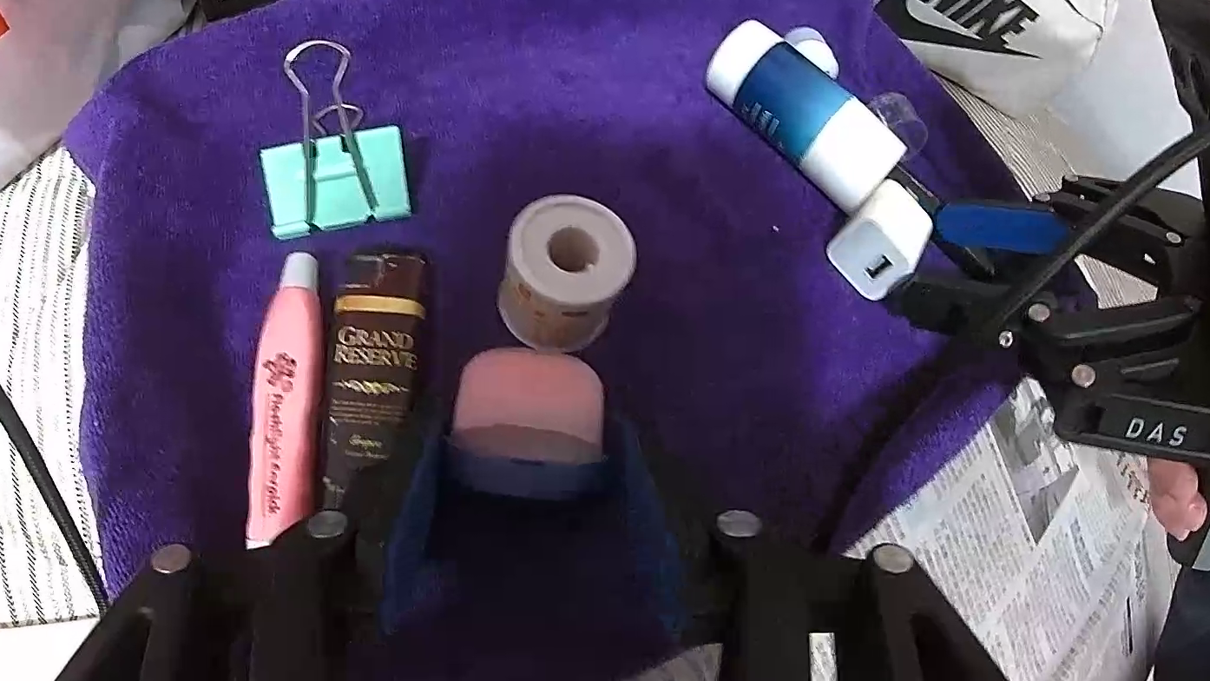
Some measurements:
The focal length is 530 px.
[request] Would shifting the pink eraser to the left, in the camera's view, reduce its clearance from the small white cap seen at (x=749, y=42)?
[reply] No
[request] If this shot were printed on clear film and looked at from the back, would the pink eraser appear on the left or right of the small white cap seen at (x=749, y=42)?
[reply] Right
